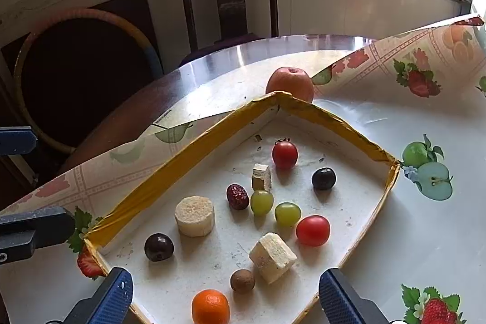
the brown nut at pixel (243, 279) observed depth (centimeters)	22.8
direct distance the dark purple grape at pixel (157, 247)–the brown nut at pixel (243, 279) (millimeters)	85
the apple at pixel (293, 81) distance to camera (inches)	13.6
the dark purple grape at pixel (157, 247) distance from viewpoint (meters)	0.253
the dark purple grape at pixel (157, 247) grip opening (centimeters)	2.9
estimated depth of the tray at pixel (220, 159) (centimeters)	33.5
